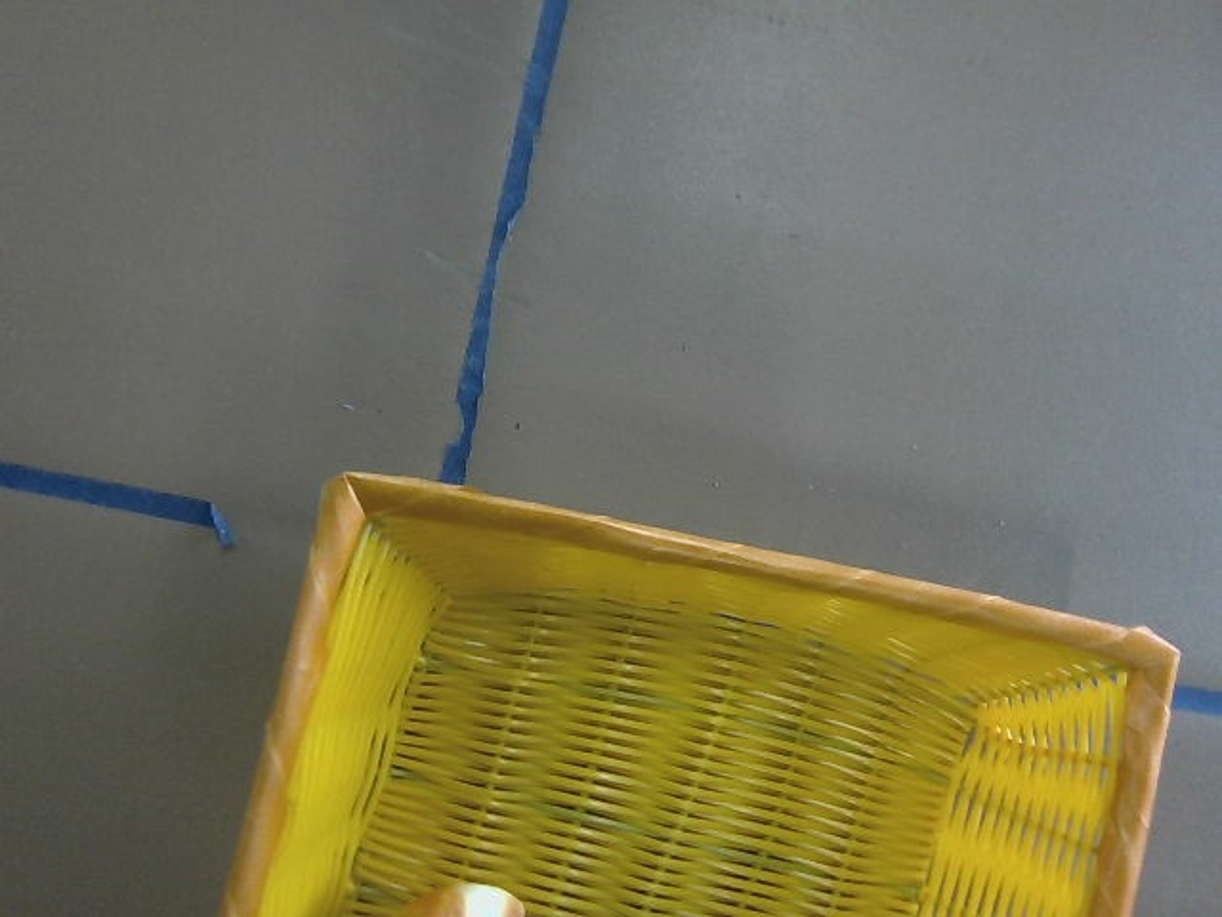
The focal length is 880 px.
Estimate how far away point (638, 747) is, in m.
0.339
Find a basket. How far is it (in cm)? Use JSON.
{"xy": [587, 715], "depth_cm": 33.9}
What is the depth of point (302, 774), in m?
0.277
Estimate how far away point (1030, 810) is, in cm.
32.0
